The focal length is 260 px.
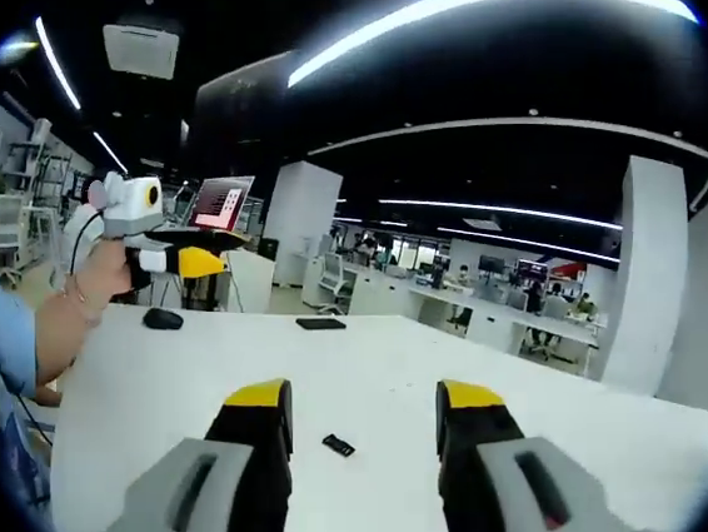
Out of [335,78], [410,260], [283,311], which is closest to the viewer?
[335,78]

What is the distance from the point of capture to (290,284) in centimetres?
485.9

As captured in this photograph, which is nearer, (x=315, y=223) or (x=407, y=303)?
(x=407, y=303)

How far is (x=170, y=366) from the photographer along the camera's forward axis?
347mm

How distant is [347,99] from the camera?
3020mm

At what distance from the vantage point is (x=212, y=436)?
0.062 m

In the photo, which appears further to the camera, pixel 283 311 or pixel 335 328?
pixel 283 311

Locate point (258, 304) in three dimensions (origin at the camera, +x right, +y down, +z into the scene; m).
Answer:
(-0.880, 0.353, 2.290)

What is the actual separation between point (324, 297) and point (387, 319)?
283.2 centimetres

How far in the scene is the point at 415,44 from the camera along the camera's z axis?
70.74 inches

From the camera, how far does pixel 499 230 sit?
4316mm

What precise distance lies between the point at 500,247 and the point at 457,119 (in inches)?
102.33

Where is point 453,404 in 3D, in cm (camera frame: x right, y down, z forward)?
(3.7, 5.3, 8.5)

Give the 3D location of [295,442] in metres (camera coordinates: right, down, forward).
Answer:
(-0.077, 0.227, 0.279)

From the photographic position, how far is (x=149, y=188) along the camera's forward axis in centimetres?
23.5

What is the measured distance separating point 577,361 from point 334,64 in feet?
16.006

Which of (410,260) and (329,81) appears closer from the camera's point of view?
(329,81)

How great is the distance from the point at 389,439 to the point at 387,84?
3267 mm

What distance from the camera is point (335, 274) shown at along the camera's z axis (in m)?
3.873

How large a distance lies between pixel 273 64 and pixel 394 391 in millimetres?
1096

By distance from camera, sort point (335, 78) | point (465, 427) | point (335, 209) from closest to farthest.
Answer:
point (465, 427)
point (335, 78)
point (335, 209)

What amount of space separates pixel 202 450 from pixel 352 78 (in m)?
3.387

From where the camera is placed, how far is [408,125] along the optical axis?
10.687ft
